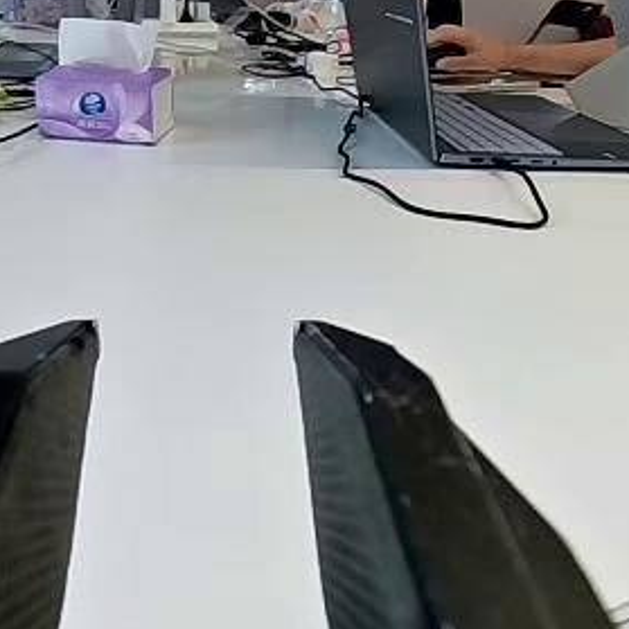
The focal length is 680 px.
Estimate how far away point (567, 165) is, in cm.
65.2
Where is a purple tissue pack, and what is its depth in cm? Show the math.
Location: (89, 102)
Edge pixels: (102, 139), (107, 67)
Size in pixels = √((107 - 102)² + (139 - 67)²) = 72 px
Physical size ≈ 6.9 cm
Depth = focal length · physical size / size in pixels = 680 · 6.9 / 72 = 65.2 cm
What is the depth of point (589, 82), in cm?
87.0
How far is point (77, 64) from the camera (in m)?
0.701
